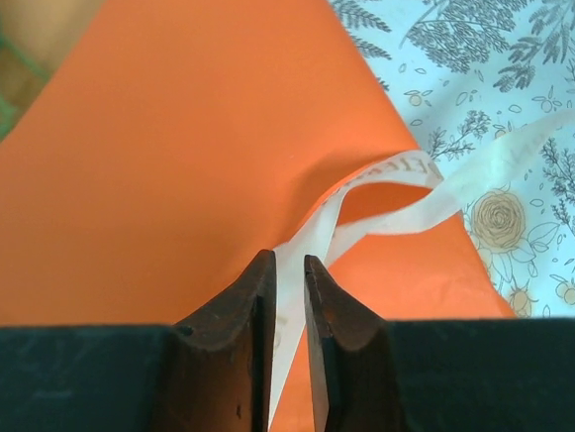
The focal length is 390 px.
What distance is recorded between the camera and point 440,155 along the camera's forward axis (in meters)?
0.243

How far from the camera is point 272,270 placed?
0.133m

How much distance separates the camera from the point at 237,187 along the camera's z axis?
7.29 inches

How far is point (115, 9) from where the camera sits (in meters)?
0.175

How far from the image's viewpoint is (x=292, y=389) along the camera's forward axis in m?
0.181

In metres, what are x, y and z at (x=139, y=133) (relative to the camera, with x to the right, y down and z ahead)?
(-0.069, -0.039, 0.179)

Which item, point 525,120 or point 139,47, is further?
point 525,120

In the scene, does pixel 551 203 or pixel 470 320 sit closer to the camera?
pixel 470 320

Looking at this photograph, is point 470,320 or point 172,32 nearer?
point 470,320

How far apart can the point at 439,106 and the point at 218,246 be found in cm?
16.6

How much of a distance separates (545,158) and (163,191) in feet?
0.795

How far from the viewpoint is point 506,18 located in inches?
10.05

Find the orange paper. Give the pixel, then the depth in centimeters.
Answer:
(170, 152), 18.1 centimeters

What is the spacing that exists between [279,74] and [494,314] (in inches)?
6.36

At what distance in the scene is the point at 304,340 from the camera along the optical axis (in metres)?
0.182

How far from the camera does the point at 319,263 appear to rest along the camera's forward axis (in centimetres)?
13.0

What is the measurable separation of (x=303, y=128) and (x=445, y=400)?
0.169 m

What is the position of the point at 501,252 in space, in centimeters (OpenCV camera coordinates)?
(13.6, 2.3, 24.7)
